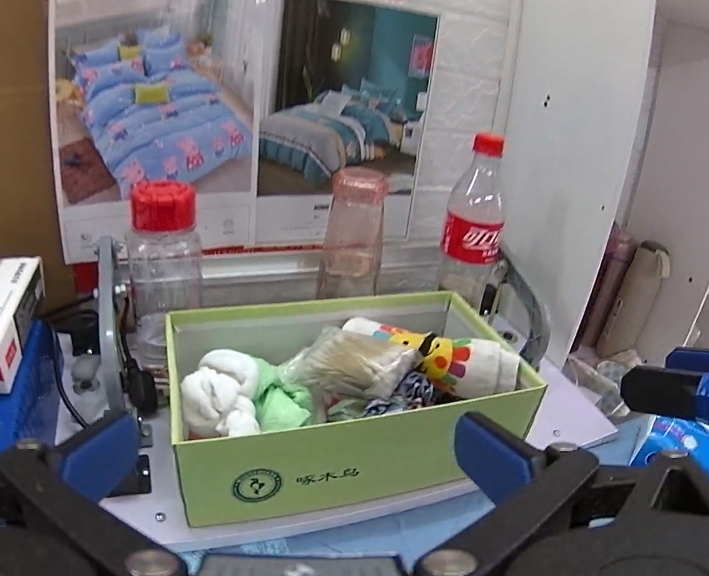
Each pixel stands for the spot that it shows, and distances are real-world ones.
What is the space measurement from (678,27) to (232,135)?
71.0cm

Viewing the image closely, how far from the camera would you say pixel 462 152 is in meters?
0.62

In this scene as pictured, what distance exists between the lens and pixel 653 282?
2.343 ft

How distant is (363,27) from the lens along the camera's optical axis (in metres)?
0.48

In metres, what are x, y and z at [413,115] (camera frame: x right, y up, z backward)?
(0.071, 0.197, -0.558)

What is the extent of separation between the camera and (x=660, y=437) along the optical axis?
1.310ft

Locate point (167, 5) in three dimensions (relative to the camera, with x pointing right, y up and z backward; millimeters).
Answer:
(-167, 264, -393)

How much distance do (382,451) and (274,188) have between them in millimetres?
311

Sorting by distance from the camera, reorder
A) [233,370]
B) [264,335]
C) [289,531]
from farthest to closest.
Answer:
1. [264,335]
2. [233,370]
3. [289,531]

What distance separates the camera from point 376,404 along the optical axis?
373 millimetres

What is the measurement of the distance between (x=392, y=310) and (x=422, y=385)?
0.311ft

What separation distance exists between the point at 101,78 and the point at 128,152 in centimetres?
7.9

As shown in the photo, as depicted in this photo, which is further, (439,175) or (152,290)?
(439,175)

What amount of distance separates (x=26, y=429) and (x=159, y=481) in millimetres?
110

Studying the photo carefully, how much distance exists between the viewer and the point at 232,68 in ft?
1.47

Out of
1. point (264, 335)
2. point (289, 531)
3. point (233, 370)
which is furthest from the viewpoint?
point (264, 335)

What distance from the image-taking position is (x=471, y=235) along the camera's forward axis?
1.614 feet

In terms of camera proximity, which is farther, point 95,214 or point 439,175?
point 439,175

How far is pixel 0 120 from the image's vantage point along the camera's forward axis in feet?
1.24

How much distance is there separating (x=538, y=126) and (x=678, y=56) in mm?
360

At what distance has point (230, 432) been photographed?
1.081ft

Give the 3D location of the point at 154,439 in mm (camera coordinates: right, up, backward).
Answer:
(-165, -127, -387)
